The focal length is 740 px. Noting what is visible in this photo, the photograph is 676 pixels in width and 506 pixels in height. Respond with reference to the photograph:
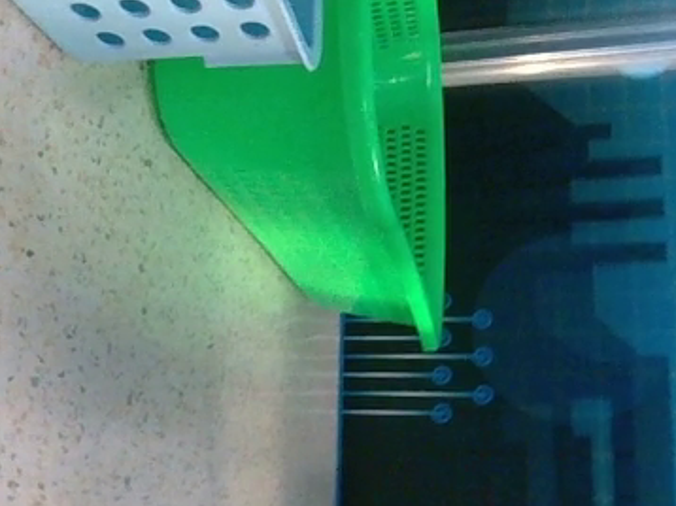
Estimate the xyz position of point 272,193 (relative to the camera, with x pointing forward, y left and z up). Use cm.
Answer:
(33.2, 2.9, 2.6)

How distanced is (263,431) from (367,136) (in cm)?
24.0

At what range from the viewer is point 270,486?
1.472ft

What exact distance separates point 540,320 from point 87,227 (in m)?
0.534

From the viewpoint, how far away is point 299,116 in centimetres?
27.4

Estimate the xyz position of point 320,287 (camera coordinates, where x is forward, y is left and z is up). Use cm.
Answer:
(48.4, 1.2, -2.4)

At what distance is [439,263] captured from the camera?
595mm

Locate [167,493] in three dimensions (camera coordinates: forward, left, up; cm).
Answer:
(30.4, 7.3, -10.3)

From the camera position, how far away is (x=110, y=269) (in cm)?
26.8

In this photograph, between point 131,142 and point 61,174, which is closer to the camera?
point 61,174

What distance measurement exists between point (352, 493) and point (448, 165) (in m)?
0.344

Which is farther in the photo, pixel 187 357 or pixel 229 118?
pixel 187 357

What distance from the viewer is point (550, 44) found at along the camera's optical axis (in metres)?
0.753

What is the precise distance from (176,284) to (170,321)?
0.72 inches

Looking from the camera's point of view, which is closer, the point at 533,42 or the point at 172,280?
the point at 172,280

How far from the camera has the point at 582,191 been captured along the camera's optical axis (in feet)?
2.404

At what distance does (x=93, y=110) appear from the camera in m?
0.263

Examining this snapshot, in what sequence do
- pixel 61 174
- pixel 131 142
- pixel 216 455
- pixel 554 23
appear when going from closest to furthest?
1. pixel 61 174
2. pixel 131 142
3. pixel 216 455
4. pixel 554 23

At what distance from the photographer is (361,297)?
463mm

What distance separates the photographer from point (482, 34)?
2.505 ft

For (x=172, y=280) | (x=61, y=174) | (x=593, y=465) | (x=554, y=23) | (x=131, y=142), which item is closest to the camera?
(x=61, y=174)

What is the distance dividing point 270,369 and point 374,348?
0.281 metres
